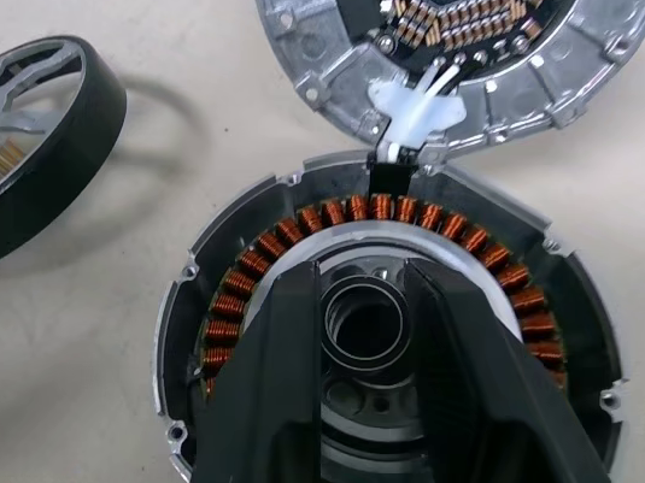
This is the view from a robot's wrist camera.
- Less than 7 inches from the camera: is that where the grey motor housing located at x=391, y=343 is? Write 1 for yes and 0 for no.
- 1
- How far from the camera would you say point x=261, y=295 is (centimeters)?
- roughly 10.3 centimeters
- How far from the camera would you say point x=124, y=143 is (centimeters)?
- roughly 15.5 centimeters
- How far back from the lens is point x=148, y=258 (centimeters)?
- roughly 13.4 centimeters
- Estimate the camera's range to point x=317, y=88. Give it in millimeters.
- roughly 107 millimeters
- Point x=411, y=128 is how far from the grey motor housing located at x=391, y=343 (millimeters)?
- roughly 51 millimeters
